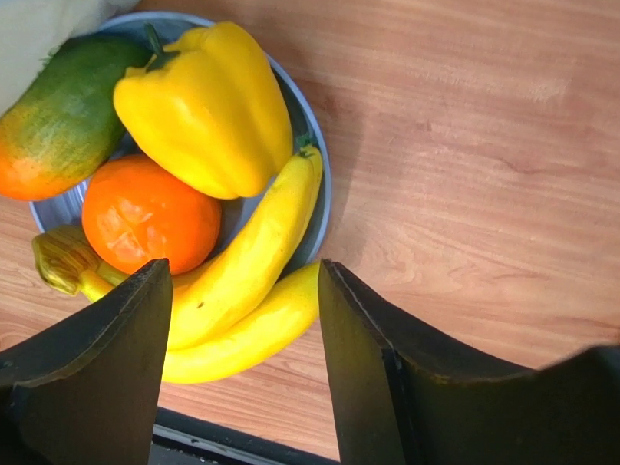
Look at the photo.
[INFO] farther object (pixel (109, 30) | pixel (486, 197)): pixel (486, 197)
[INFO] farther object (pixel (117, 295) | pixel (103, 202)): pixel (103, 202)
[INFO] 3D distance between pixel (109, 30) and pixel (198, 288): 0.156 meters
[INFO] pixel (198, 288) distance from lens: 0.267 meters
